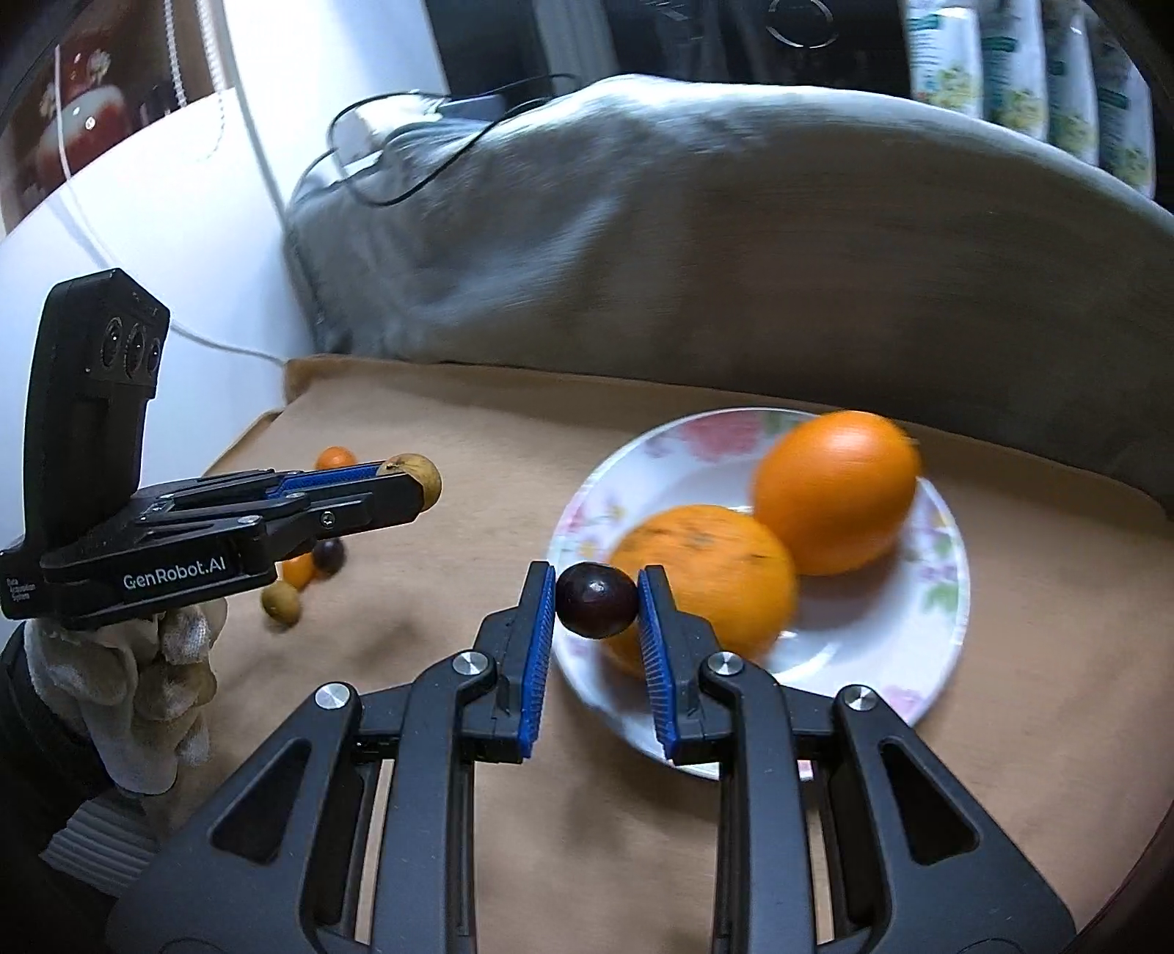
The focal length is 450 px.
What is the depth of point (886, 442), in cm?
14.3
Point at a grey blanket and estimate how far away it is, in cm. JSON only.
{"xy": [931, 266], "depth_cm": 14.8}
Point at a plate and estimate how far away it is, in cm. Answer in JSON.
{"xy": [886, 627], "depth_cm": 14.5}
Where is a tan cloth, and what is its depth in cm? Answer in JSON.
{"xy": [511, 448], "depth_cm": 28.9}
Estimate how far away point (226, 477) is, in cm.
16.5
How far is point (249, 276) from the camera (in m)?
0.35
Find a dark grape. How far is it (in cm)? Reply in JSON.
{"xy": [596, 601], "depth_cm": 11.3}
